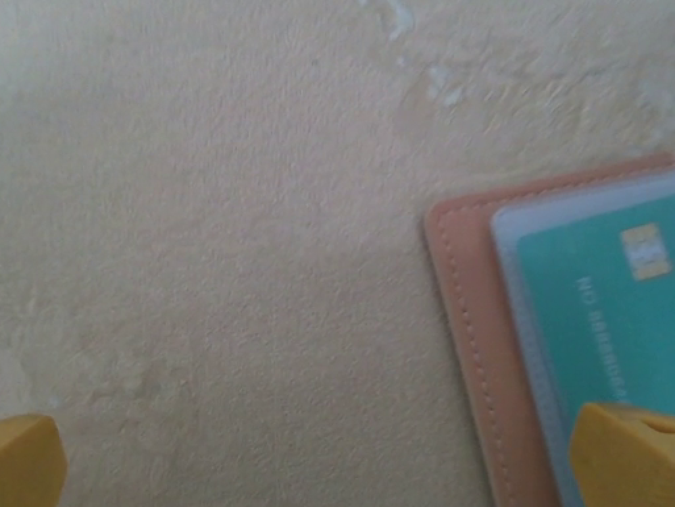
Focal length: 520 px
Q: Which one's closer to the fingers, the card holder near [470, 353] or the teal credit card near [628, 312]?
A: the card holder
